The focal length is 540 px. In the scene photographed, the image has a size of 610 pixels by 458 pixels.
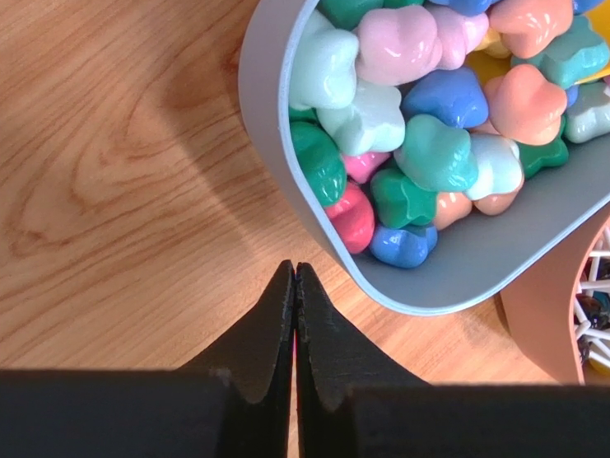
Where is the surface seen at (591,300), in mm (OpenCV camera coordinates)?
(114, 28, 214)

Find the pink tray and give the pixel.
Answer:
(537, 320)

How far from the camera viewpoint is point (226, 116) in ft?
0.498

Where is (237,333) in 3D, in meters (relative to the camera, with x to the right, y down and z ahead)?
(-0.012, 0.018, 0.095)

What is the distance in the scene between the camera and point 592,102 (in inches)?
6.92

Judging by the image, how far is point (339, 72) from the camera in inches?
5.09

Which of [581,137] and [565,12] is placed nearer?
[565,12]

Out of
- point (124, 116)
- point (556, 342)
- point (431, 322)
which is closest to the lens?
point (124, 116)

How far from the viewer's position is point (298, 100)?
134 millimetres

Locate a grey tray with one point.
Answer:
[277,23]

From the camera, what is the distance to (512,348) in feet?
0.782

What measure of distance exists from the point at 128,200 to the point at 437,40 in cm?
9.4

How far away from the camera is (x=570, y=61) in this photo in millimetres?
150

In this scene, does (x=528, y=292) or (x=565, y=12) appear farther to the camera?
(x=528, y=292)

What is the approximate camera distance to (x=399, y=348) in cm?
21.1

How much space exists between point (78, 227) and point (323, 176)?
6.9cm

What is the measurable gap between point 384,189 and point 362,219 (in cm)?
1.1

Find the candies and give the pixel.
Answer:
[438,40]

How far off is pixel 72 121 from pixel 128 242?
3.7cm

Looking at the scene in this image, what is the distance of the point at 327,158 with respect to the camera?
140 mm
